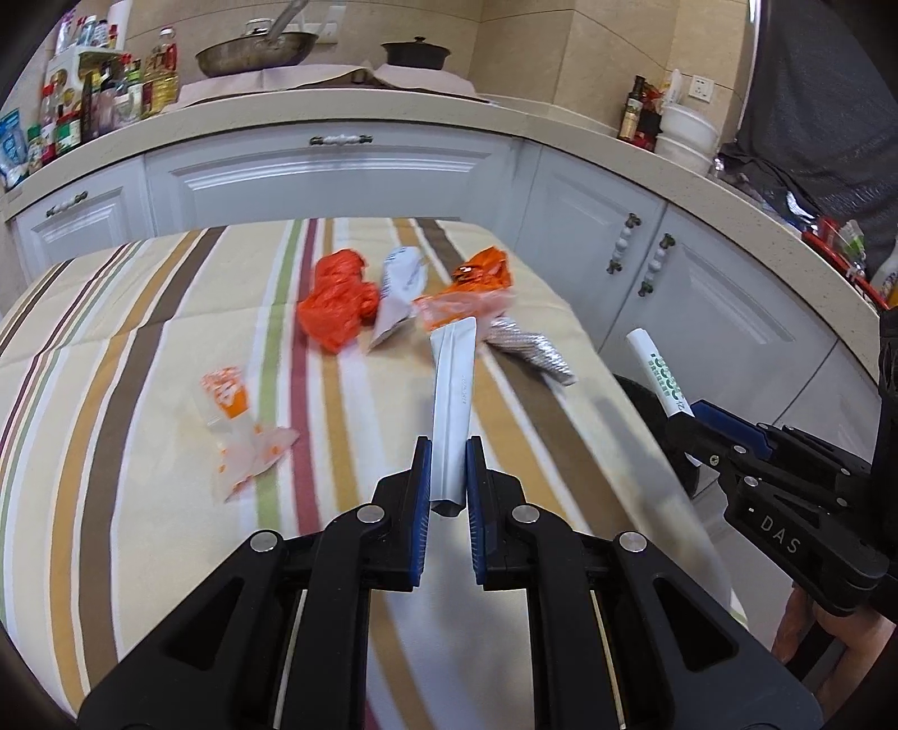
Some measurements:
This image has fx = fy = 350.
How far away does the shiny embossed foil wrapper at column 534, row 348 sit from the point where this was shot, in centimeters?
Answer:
22.6 centimeters.
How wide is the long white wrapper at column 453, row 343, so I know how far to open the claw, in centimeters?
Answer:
1.4 centimeters.
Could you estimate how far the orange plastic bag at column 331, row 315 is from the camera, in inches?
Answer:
8.0 inches.
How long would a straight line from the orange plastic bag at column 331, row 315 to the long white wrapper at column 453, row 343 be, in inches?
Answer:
3.6 inches.
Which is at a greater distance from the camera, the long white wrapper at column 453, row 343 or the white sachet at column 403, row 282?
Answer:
The white sachet.
